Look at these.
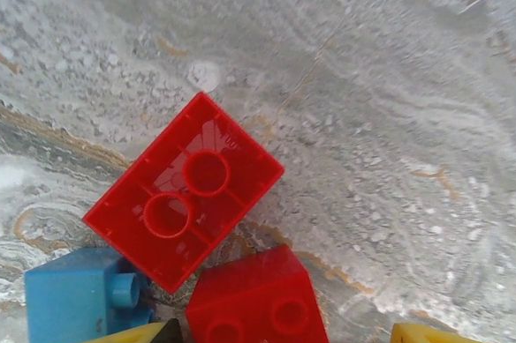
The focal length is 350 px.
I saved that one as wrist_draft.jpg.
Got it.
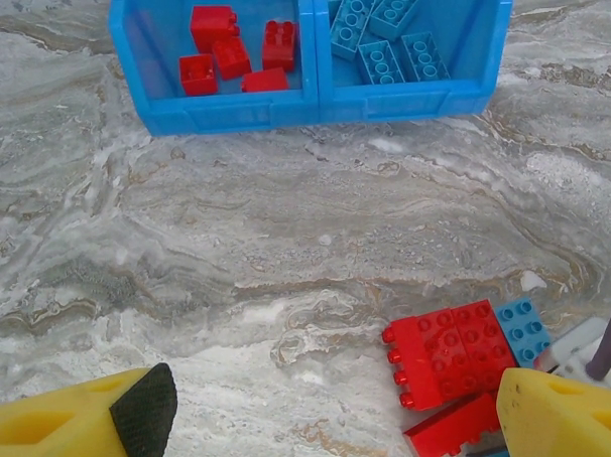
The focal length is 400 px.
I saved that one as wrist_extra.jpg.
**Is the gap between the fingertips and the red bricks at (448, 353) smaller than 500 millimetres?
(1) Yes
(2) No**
1

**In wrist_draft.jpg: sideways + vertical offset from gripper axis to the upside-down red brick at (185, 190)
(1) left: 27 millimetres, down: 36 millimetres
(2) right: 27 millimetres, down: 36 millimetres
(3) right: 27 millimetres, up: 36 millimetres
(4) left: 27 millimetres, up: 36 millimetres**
4

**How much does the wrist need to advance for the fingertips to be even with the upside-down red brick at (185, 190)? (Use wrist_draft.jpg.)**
18 millimetres

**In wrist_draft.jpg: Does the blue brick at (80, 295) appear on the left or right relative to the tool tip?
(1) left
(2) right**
1

